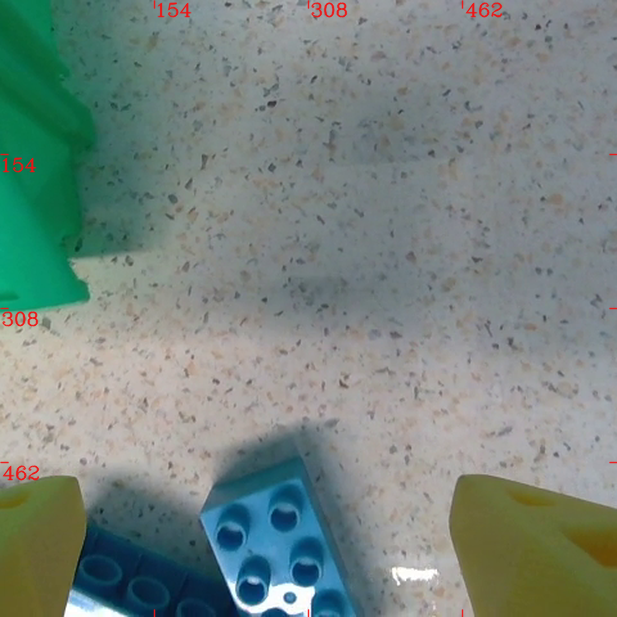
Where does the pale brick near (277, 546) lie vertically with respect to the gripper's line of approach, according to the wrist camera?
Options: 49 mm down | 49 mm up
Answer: 49 mm down
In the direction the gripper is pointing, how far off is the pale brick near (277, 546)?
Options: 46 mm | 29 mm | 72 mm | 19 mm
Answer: 29 mm
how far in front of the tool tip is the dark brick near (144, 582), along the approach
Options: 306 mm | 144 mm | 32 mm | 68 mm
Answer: 32 mm
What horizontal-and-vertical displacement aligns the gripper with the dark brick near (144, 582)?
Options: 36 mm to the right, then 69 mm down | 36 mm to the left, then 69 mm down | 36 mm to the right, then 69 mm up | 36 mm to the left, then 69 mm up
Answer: 36 mm to the left, then 69 mm down
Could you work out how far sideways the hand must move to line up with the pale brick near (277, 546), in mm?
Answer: 4 mm to the right
